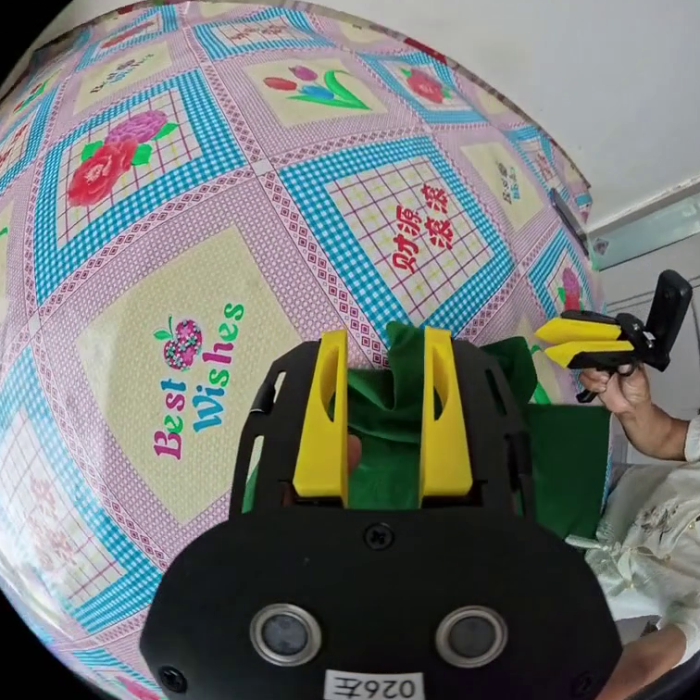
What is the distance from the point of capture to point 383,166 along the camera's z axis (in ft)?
0.99

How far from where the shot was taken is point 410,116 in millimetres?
343

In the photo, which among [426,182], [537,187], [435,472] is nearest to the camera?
[435,472]

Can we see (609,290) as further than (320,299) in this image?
Yes

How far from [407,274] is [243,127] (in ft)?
0.95

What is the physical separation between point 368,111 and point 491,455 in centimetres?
48.7

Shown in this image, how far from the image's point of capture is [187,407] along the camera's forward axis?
8.06 inches

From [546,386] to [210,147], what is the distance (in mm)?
594

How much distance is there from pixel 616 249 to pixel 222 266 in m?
2.95

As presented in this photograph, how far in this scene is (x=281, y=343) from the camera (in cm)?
23.6

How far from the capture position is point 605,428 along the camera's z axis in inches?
16.75

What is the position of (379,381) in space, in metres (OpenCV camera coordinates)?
(0.027, 0.030, 0.246)

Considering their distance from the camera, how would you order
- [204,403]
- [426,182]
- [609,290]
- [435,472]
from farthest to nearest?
1. [609,290]
2. [426,182]
3. [204,403]
4. [435,472]

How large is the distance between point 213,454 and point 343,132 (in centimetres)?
41.6

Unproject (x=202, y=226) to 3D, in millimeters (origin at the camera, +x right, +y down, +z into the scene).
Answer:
(-152, -119, 222)

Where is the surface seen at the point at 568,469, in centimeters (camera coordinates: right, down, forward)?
(39.9, 23.7, 34.6)

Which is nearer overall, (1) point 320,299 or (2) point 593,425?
(1) point 320,299

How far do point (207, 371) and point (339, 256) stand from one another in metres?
0.17

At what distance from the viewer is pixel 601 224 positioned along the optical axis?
72.0cm

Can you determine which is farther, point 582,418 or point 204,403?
point 582,418

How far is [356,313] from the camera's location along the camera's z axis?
0.26 m

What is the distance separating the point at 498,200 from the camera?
1.241ft

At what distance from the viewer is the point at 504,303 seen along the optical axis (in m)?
0.33
